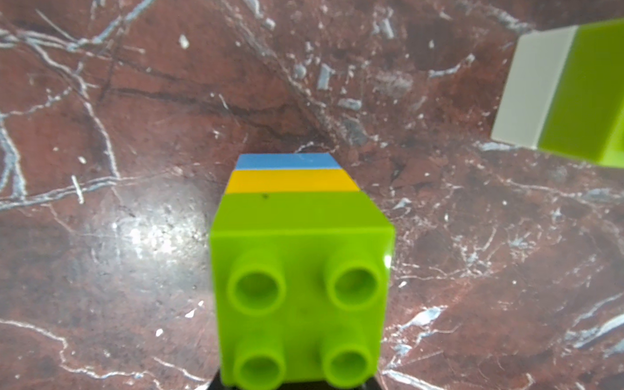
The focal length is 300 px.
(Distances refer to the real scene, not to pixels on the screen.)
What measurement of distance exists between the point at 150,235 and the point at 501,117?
0.131 metres

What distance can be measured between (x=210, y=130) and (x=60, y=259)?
72 millimetres

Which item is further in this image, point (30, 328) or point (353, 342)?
point (30, 328)

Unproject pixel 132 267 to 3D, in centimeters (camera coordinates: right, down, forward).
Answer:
(-6.8, 2.6, 10.8)

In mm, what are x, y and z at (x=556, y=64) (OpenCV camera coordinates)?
(70, -35, 91)

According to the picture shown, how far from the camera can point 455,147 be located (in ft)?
0.371

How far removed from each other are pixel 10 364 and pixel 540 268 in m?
0.227

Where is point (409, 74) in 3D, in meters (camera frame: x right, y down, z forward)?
(0.032, -0.037, 0.102)

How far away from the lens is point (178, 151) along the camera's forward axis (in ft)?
0.321

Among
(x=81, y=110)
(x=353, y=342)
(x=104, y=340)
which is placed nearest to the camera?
(x=353, y=342)

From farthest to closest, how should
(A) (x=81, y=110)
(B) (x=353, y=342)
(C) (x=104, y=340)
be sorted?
(C) (x=104, y=340) > (A) (x=81, y=110) > (B) (x=353, y=342)

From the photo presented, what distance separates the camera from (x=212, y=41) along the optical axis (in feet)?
0.294

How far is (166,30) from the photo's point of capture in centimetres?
8.7

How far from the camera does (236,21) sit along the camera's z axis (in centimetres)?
8.9

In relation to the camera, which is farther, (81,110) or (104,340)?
(104,340)

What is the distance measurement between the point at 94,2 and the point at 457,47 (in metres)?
0.112

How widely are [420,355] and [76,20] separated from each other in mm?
178

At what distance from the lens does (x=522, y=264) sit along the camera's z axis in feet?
0.443

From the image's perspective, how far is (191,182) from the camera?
0.102 m

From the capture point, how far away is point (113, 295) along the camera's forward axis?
0.361 ft

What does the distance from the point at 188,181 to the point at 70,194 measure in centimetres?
4.0

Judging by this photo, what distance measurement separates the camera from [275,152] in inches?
4.06

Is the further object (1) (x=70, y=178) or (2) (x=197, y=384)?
(2) (x=197, y=384)
